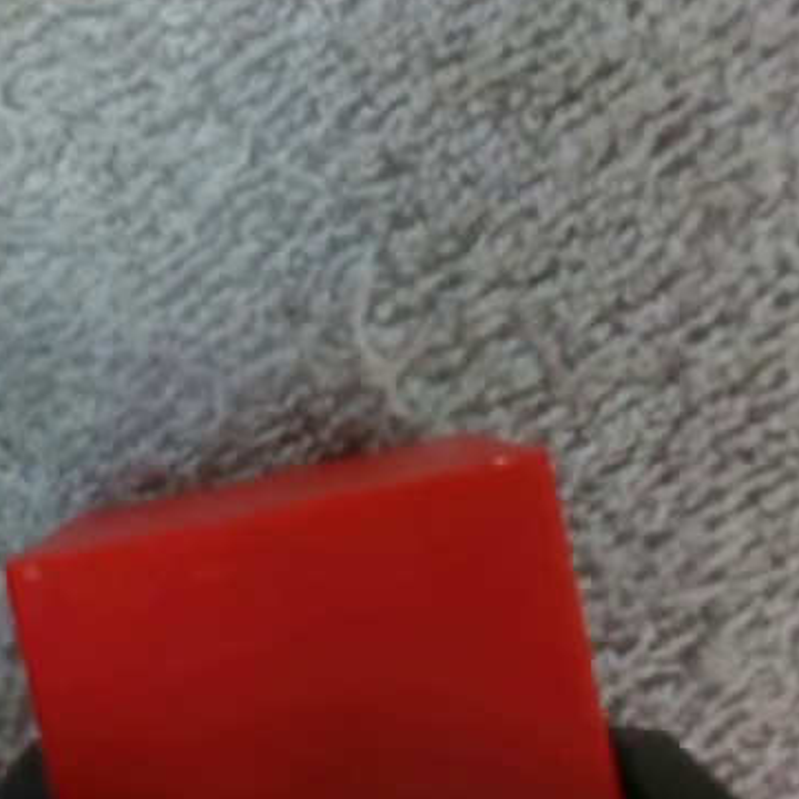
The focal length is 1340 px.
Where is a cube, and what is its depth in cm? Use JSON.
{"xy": [322, 720], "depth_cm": 9.1}
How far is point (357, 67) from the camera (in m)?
0.121
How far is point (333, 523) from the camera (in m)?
0.090
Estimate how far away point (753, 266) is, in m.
0.125
